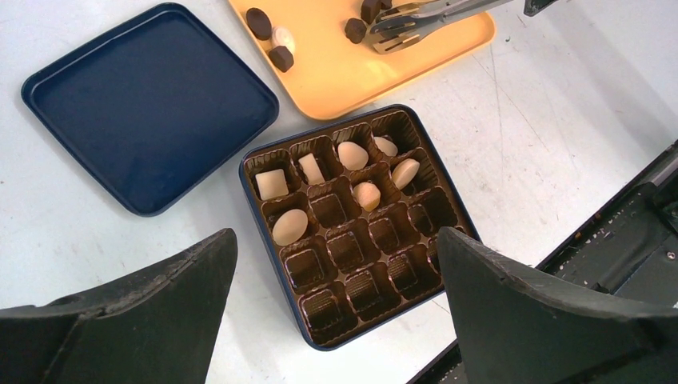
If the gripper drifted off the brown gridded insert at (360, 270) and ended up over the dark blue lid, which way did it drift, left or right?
Left.
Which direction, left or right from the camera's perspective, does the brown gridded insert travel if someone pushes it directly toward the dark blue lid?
Left.
